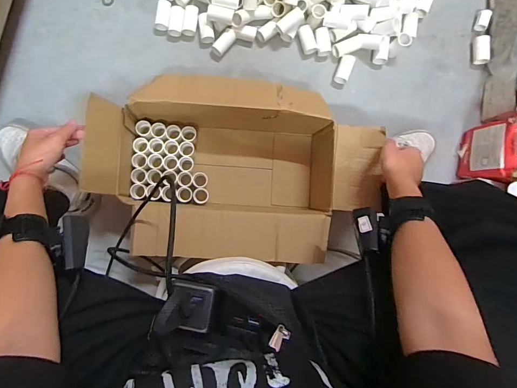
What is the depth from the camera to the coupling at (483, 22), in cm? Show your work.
Opposite edges: (485, 9), (479, 32)
True size across the line of sight: about 5.7 cm
Size in the image = sqrt((485 - 479)^2 + (32 - 9)^2) = 24 px
Focal length: about 330 px
Distance from the camera = focal length * true size / size in the image = 330 * 5.7 / 24 = 78.4 cm
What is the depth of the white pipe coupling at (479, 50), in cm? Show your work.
Opposite edges: (481, 35), (481, 65)
True size across the line of sight: about 7.2 cm
Size in the image = 65 - 35 = 30 px
Distance from the camera = focal length * true size / size in the image = 330 * 7.2 / 30 = 79.2 cm
